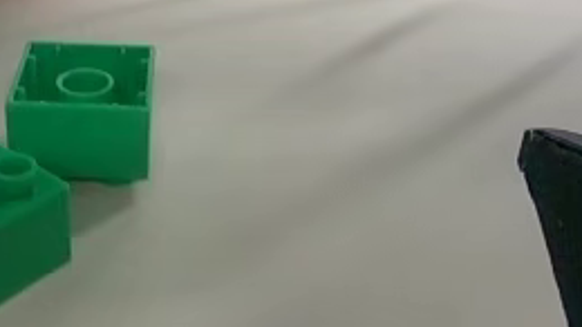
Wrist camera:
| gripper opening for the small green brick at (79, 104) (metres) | 0.03 |
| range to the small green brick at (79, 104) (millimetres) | 198 |
